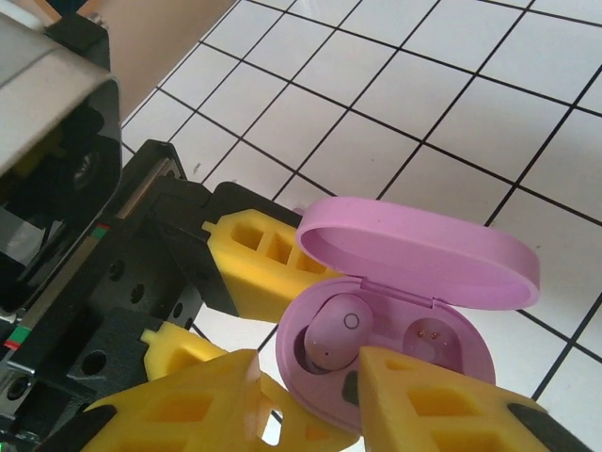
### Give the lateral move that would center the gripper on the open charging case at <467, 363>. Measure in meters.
Right 0.042 m

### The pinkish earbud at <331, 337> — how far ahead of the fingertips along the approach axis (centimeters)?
1.0 cm

